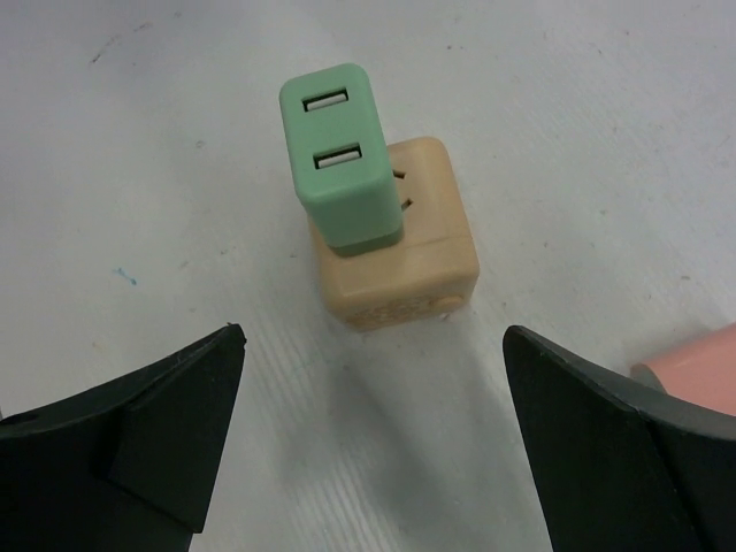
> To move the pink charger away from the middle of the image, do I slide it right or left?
right
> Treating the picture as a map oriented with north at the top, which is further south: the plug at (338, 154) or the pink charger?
the pink charger
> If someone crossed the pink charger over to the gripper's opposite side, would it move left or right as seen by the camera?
left
